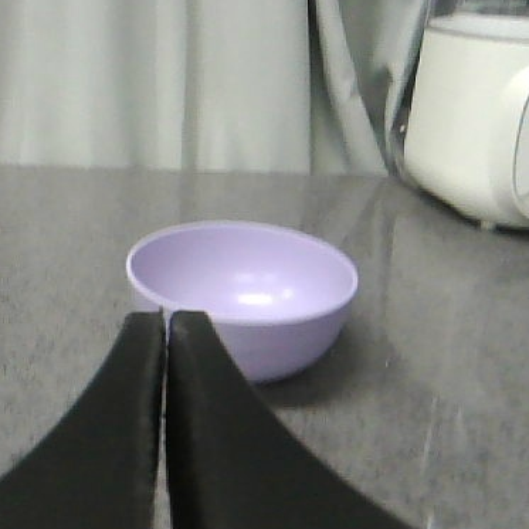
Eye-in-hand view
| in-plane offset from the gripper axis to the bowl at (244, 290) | right: 5.4 cm; down: 16.0 cm |
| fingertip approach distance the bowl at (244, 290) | 30.6 cm |
